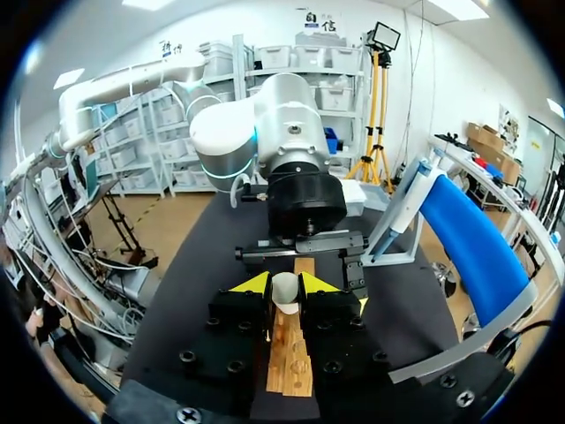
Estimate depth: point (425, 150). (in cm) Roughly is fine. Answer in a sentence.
Along the camera's viewing axis, point (425, 150) is 208 centimetres out.
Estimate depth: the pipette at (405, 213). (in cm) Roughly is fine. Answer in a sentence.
Along the camera's viewing axis, the pipette at (405, 213) is 24 centimetres out.
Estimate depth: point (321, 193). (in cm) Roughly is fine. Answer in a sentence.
Along the camera's viewing axis, point (321, 193) is 13 centimetres out.
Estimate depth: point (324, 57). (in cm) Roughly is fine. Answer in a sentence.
Along the camera's viewing axis, point (324, 57) is 130 centimetres out.
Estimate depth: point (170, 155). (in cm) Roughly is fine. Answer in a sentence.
Along the camera's viewing axis, point (170, 155) is 190 centimetres out.
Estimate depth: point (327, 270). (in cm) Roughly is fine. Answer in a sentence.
Along the camera's viewing axis, point (327, 270) is 40 centimetres out.
